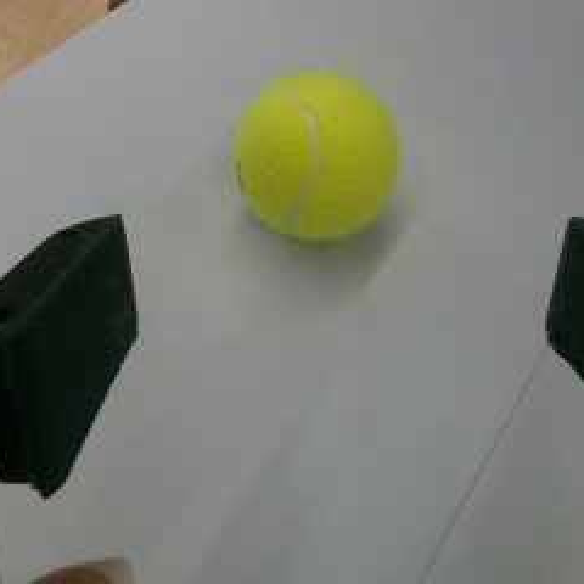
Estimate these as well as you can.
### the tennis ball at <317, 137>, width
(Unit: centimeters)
Around 6.2 centimeters across.

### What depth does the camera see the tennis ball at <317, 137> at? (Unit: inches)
It's about 7.4 inches away.

